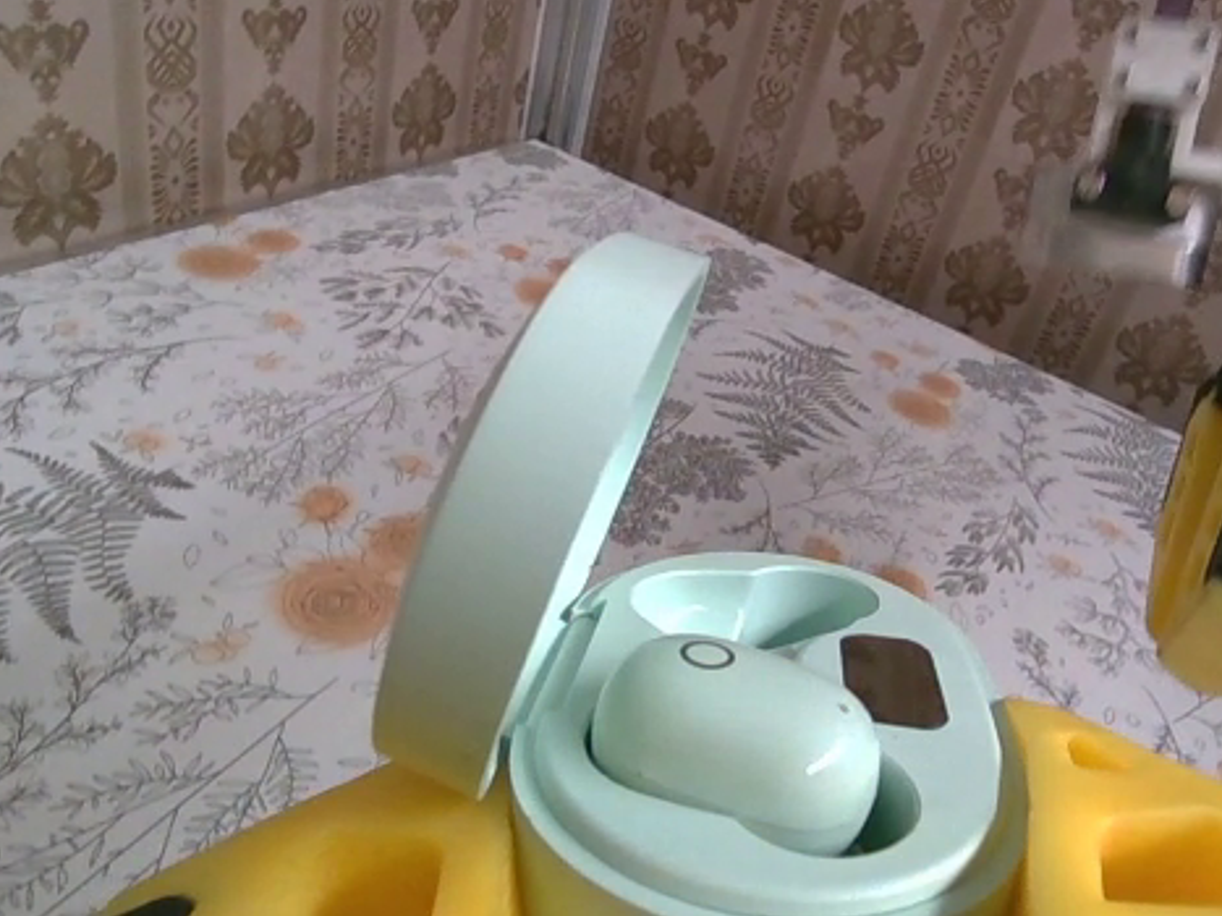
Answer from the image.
Please work out how wide the earbud is. Report lengths in centimetres. Reply in plain English.
=> The real-world width of the earbud is close to 1.2 cm.
Guess the length of the earbud. Report lengths in centimetres. Reply in plain English.
=> The true length of the earbud, not its pixel size, is 2.0 cm.
So how far away from us is the earbud in this picture in centimetres? Reply in plain English.
=> The earbud appears at a camera distance of 7.0 cm.
